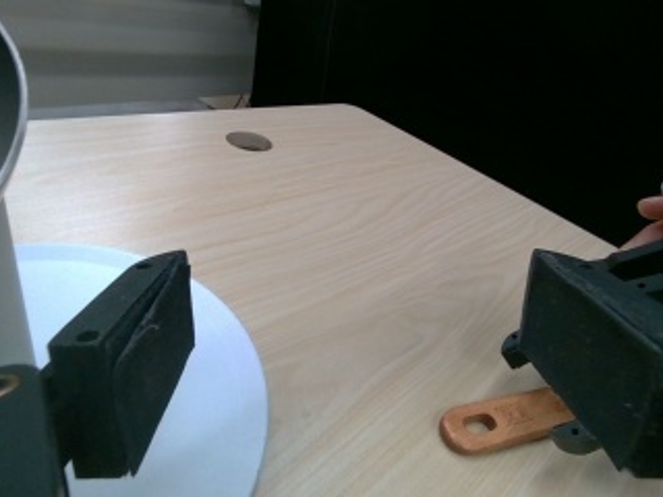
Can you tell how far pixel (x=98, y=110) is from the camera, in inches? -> 54.9 inches
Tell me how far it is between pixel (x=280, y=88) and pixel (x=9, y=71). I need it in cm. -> 134.9 centimetres
